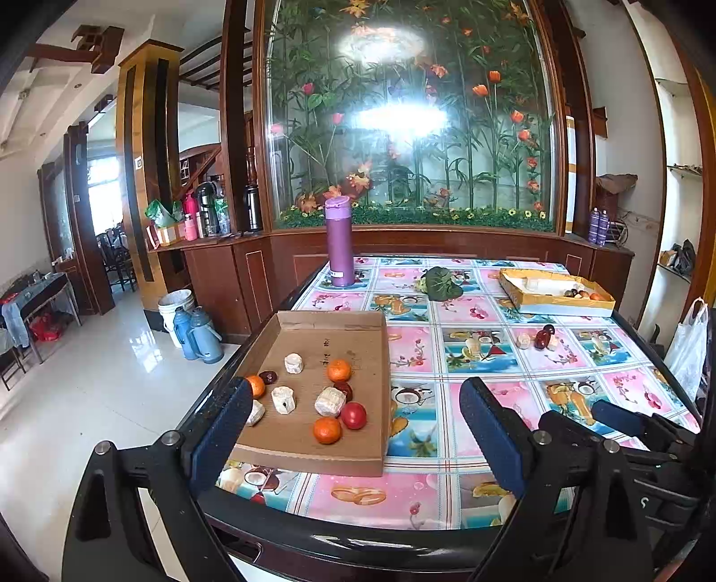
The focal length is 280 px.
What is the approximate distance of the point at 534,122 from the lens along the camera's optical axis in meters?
1.126

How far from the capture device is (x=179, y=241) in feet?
5.443

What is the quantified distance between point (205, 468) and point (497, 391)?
1.241 feet

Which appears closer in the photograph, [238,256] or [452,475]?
[452,475]

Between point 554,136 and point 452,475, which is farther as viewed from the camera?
point 554,136

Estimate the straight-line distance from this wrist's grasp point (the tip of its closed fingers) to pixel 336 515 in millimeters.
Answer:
186

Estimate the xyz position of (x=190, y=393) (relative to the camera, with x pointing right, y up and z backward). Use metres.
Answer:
(-0.990, -0.549, -1.363)

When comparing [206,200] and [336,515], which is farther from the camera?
[206,200]

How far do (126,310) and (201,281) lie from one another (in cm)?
191.3

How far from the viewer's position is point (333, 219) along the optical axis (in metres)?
0.641

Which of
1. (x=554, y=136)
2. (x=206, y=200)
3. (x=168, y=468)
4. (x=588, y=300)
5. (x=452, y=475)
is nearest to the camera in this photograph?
(x=168, y=468)

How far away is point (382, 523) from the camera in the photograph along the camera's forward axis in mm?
194

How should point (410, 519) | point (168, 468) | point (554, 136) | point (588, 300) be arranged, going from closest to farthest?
point (168, 468) < point (410, 519) < point (588, 300) < point (554, 136)

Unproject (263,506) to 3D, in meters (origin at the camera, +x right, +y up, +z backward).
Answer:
(-0.093, -0.204, -0.206)

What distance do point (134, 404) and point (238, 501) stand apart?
5.537 ft

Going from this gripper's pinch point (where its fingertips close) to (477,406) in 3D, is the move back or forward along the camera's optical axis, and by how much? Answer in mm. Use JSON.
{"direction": "back", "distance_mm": 38}

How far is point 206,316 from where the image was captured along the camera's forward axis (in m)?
1.569

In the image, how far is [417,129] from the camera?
1292mm

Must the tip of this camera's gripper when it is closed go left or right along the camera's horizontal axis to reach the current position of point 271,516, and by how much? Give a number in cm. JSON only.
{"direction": "left", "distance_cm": 8.1}

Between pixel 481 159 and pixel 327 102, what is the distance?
94.8 cm

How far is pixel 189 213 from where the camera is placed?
163.2cm

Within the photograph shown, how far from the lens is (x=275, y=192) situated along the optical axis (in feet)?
5.140

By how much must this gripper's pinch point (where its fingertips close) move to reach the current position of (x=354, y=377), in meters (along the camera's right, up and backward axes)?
(-0.003, -0.076, -0.260)

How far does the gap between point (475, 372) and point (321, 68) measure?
170.2 centimetres

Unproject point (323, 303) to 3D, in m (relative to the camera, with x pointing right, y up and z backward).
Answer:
(-0.075, -0.006, -0.627)

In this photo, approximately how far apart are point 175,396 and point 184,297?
787mm

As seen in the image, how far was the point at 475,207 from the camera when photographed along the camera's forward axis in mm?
1449
